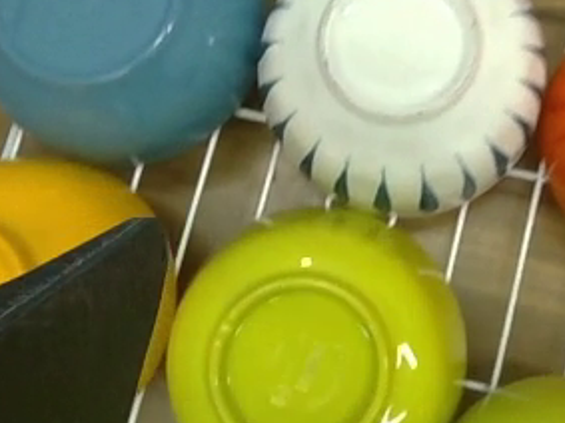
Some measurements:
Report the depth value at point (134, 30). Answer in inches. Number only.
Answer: 11
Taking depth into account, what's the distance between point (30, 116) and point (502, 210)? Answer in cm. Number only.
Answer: 20
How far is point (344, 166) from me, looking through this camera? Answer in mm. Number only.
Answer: 275
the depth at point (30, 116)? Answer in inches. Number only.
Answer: 12
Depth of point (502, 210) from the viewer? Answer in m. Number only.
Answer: 0.35
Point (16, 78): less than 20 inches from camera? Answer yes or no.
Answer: yes
